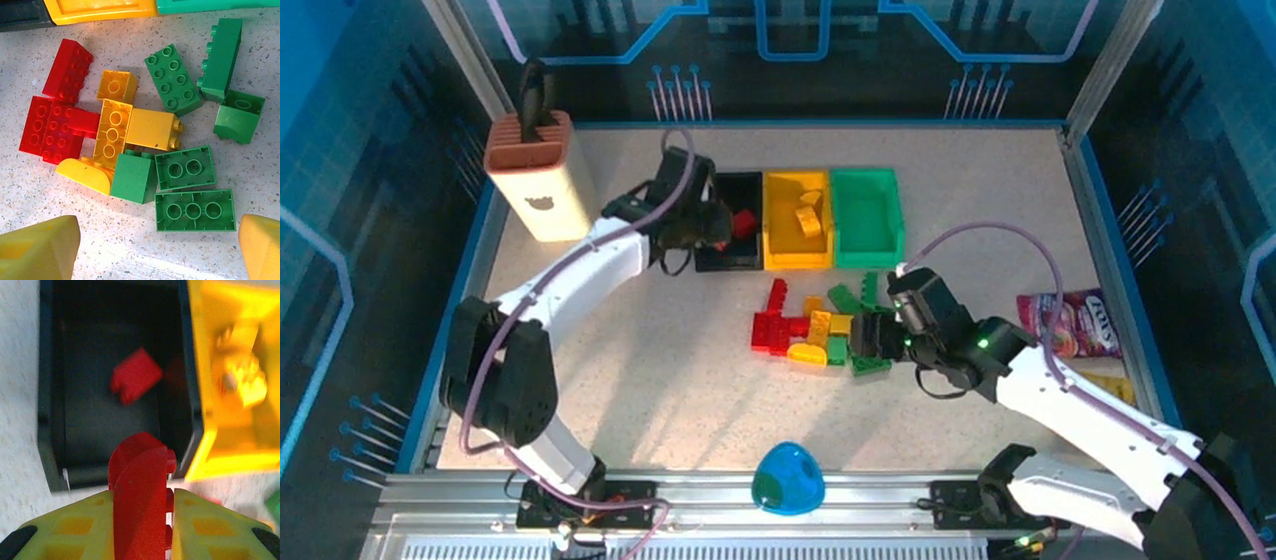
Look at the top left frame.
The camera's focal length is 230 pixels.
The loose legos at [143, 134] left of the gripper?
yes
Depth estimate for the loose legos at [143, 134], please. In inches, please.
The depth is 7.8 inches.
